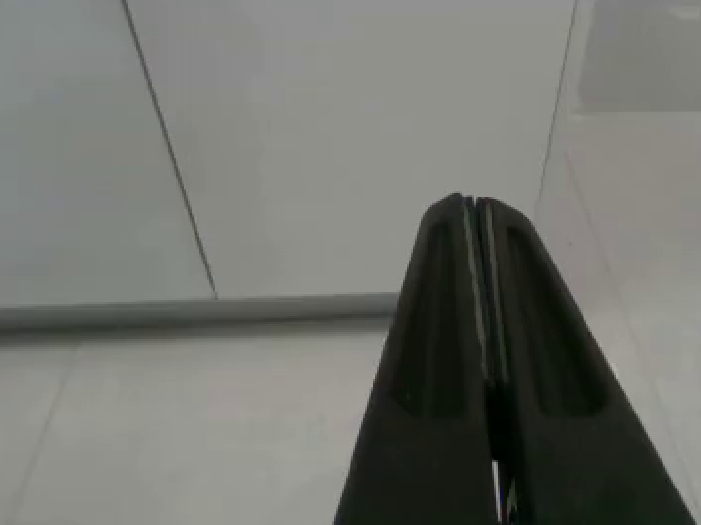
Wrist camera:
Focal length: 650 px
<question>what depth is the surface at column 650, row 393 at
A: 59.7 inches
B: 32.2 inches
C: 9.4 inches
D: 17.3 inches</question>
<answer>B</answer>
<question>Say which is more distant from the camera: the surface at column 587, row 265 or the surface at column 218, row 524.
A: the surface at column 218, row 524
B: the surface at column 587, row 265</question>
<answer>B</answer>
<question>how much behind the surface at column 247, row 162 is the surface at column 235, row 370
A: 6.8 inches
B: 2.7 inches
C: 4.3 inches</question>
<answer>A</answer>
